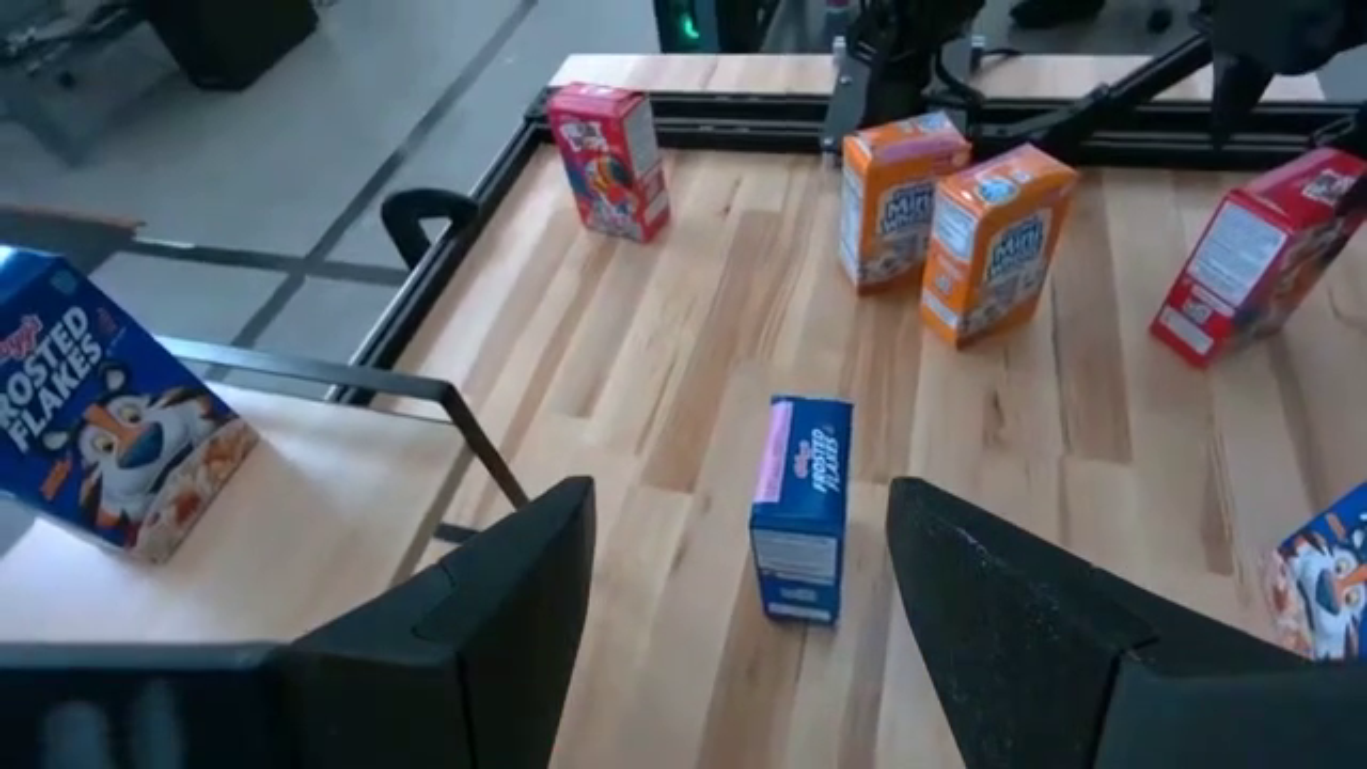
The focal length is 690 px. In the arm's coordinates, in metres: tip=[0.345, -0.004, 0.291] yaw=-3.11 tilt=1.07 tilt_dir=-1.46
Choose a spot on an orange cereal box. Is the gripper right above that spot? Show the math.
Orange cereal box: at (1004, 199)
Spot straight below the gripper: below the image
Gap right in the image ≈ 0.153 m
Gap up in the image ≈ 0.296 m
Image right, in the arm's axes = (cos(yaw), sin(yaw)) = (cos(-3.11), sin(-3.11)) = (-1.000, -0.032)
Image up, in the arm's axes = (-sin(yaw), cos(yaw)) = (0.032, -1.000)
Move = gap right · image right + gap up · image up = 0.153 · (-1.000, -0.032) + 0.296 · (0.032, -1.000) = (-0.144, -0.301) m
Goal = tip + move = (0.345, -0.004) + (-0.144, -0.301) = (0.201, -0.305) m
Length of the move = √((-0.144)² + (-0.301)²) = 0.334 m
Lined up (within 0.02 m)? 0.334 ≥ 0.02, so no
